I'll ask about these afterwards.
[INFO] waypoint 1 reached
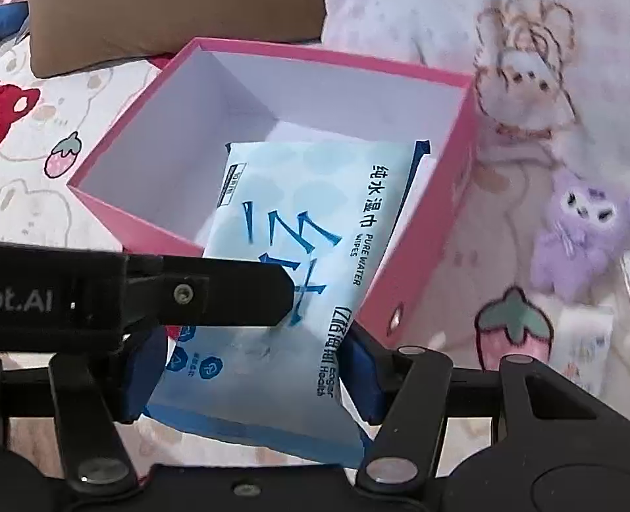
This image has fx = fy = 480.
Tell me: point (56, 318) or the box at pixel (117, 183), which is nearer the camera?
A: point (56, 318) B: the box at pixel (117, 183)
A
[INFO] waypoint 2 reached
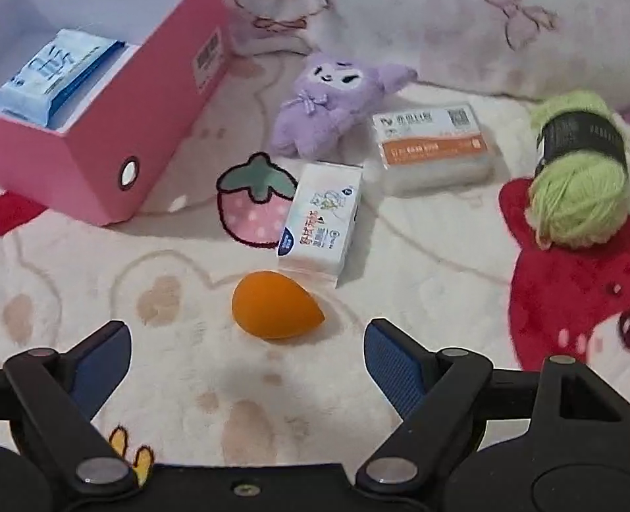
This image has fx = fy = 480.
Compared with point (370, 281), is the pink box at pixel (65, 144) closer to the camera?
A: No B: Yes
B
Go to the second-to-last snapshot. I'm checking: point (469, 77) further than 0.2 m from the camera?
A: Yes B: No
A
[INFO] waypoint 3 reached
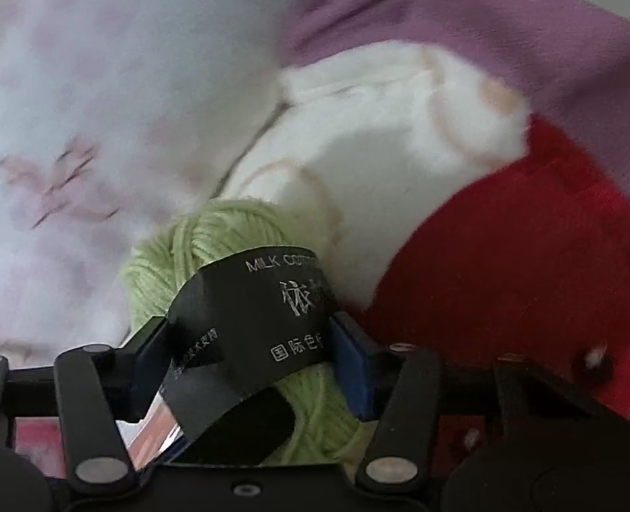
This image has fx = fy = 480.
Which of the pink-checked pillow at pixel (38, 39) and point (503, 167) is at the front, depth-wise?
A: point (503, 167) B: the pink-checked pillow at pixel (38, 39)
A
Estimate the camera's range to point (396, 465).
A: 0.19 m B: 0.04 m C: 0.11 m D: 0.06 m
D
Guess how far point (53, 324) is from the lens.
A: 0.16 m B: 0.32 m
B
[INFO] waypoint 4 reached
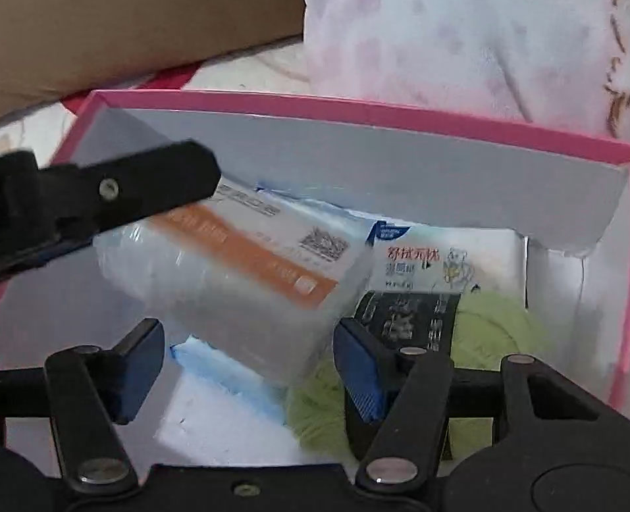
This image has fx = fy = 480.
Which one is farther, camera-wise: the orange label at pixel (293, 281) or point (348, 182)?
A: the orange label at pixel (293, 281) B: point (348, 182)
B
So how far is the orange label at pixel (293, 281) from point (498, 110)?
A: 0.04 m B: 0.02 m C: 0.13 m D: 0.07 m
C
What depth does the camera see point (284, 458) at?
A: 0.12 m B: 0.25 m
B
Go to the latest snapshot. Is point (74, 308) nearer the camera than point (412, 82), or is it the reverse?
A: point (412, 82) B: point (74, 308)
A
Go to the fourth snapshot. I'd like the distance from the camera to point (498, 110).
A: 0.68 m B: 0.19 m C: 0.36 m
B
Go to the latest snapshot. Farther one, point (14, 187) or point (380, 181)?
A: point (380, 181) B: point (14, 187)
A
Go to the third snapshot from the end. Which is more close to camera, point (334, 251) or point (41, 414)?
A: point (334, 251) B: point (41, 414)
B
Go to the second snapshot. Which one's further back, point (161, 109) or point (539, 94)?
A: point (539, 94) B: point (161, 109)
A
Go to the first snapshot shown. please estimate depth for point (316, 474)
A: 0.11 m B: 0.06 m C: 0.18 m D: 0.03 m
B
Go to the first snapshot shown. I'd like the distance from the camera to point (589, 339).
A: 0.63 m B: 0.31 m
B
